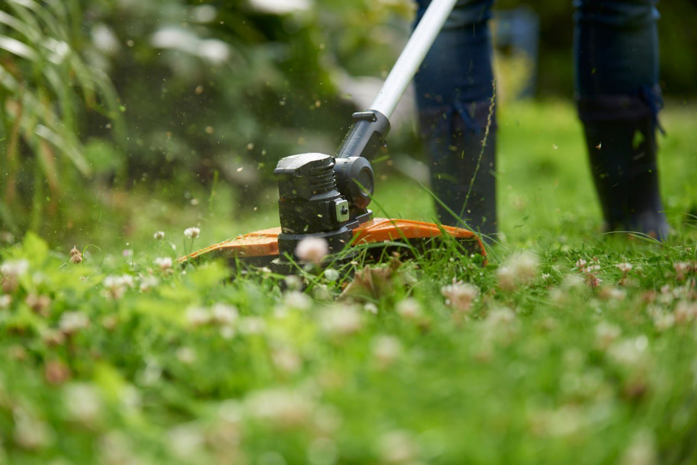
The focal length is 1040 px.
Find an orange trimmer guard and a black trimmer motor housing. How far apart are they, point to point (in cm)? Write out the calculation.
Orange trimmer guard: pixel (361, 234), depth: about 110.4 cm
Black trimmer motor housing: pixel (329, 191), depth: about 109.3 cm
Difference in the image plane: about 5.8 cm
Depth difference = 110.4 - 109.3 = 1.1 cm
Distance = sqrt(difference in the image plane^2 + depth difference^2) = sqrt(5.8^2 + 1.1^2) = 5.9 cm
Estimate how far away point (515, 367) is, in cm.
80.6
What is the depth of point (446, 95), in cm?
136.8
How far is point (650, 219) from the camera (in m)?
1.42
